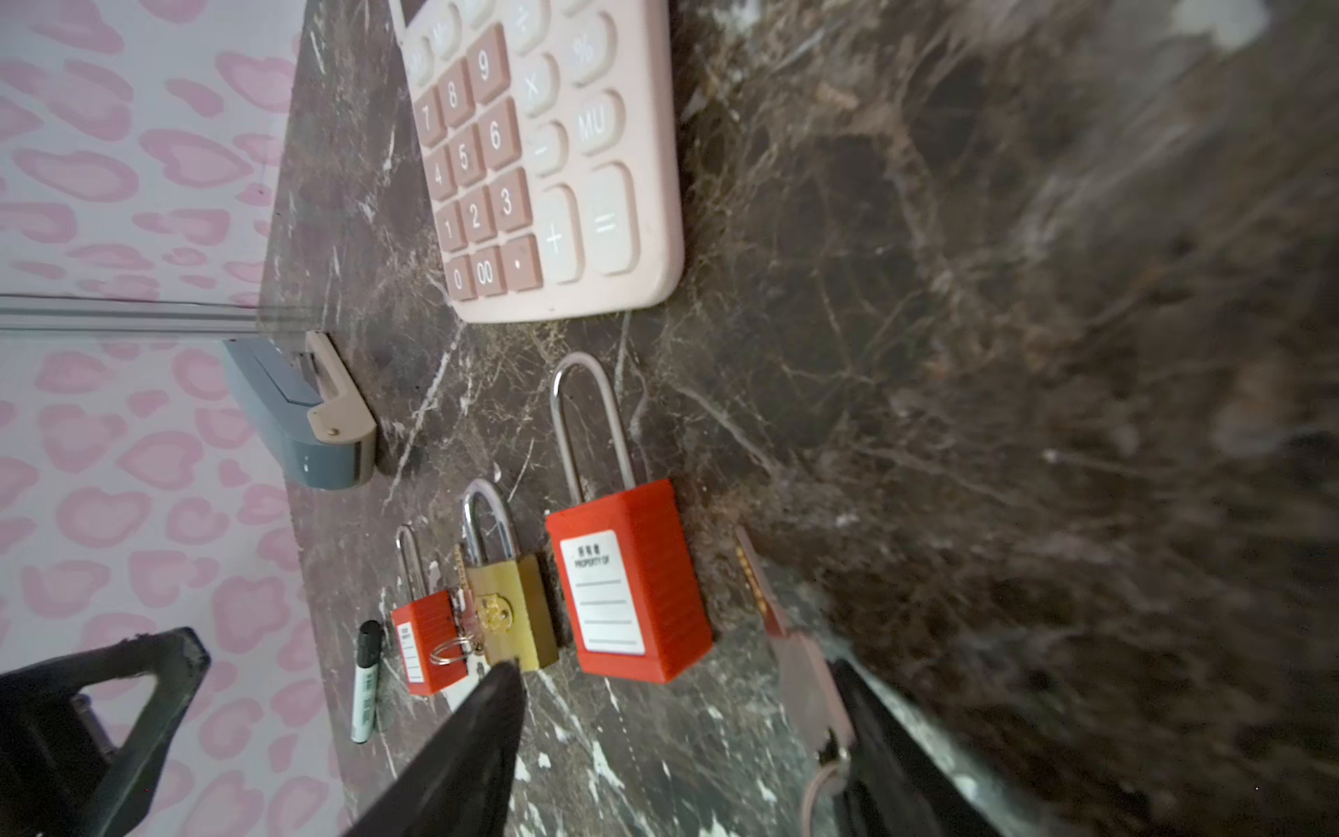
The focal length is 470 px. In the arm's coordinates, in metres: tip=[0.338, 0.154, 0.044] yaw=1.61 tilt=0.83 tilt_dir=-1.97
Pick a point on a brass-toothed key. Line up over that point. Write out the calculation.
Brass-toothed key: pixel (793, 653)
Where the gripper would land: (757, 619)
Error right in the picture ~ 0.018 m
Error up in the picture ~ 0.006 m (measured in the arm's xy plane; from this camera angle, the point appears below the landing spot)
Picture right, in the arm's axes = (cos(yaw), sin(yaw)) = (cos(1.61), sin(1.61)) = (-0.039, 0.999)
Picture up, in the arm's axes = (-sin(yaw), cos(yaw)) = (-0.999, -0.039)
Move = error right * picture right + error up * picture up = 0.018 * (-0.039, 0.999) + 0.006 * (-0.999, -0.039) = (-0.007, 0.018) m
Goal = tip + move = (0.338, 0.154) + (-0.007, 0.018) = (0.331, 0.172) m
Length of the move = sqrt((-0.007)**2 + 0.018**2) = 0.019 m
Lined up before the move (within 0.02 m)? 0.019 < 0.02, so yes
